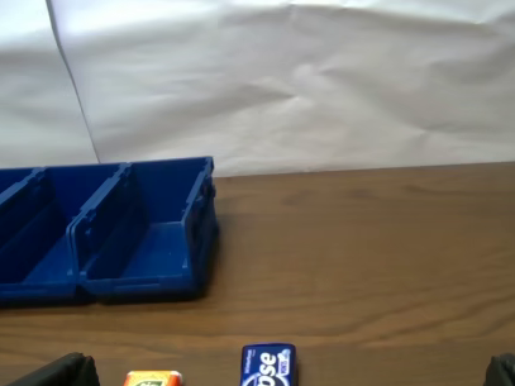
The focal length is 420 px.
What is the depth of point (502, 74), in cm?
56.6
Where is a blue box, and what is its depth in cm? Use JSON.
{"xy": [144, 228], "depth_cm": 48.4}
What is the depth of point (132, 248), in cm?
44.4
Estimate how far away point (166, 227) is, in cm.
49.4
